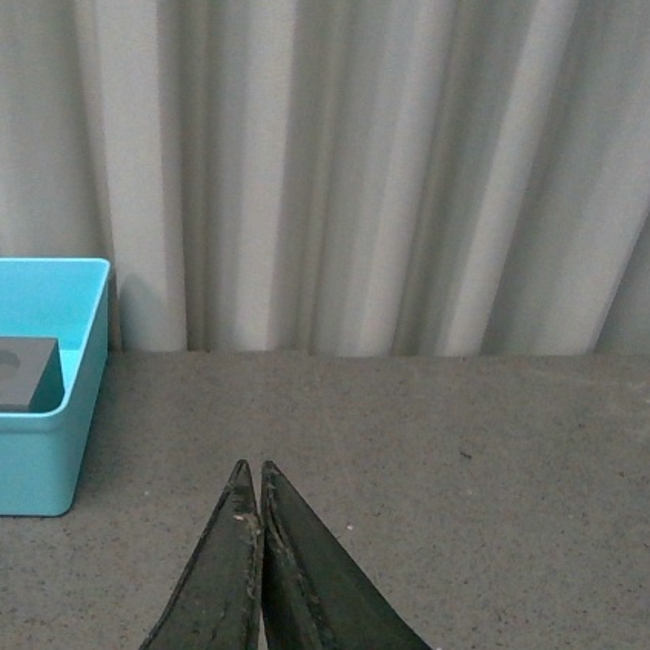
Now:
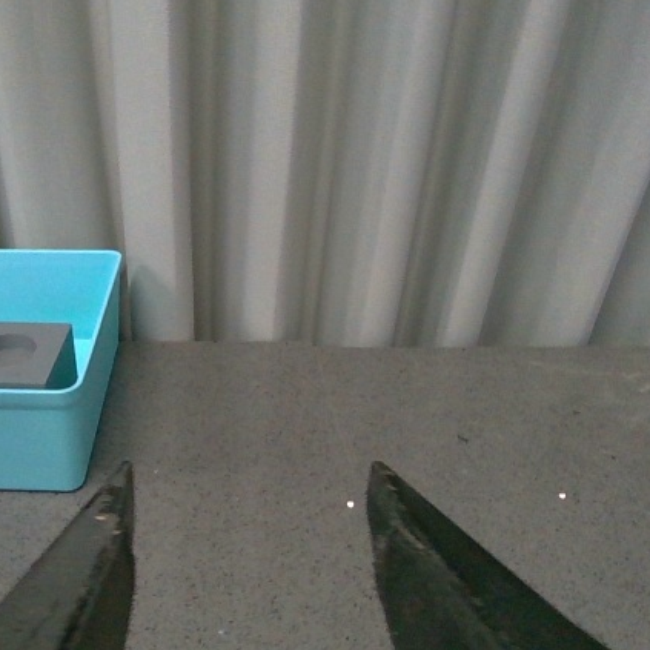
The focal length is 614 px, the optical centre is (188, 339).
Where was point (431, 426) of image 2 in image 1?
[432, 441]
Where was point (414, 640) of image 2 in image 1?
on the gripper
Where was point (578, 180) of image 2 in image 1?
[583, 184]
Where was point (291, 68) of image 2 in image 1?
[286, 68]
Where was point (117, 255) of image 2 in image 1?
[105, 263]
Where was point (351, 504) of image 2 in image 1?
[350, 528]
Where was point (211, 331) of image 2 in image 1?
[204, 340]
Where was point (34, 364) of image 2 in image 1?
[18, 383]
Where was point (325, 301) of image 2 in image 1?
[321, 309]
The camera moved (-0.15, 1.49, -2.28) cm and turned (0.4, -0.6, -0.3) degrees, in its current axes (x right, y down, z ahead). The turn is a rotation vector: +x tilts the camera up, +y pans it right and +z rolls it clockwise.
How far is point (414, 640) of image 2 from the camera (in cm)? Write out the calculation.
In image 1: it moves with the camera, so can't triangulate
Estimated depth ≈ 8.2 cm
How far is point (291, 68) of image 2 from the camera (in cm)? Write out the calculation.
In image 1: (286, 68)
Lens distortion: small
Corrected for the turn = (286, 68) rotated by (-0.4, 0.6, 0.3) degrees = (294, 73)
Shift in y = 73 - 68 = 5 px, too small to triangulate
Estimated depth ≈ 52.3 cm
